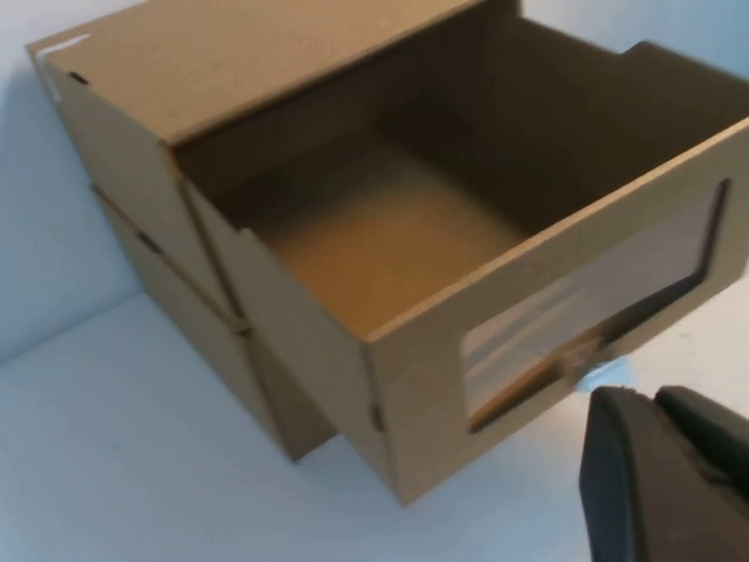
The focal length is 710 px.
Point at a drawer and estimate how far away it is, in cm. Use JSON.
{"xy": [440, 264], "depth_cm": 43.9}
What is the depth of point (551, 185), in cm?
47.7
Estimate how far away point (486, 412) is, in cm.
32.3
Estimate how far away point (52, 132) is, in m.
0.514
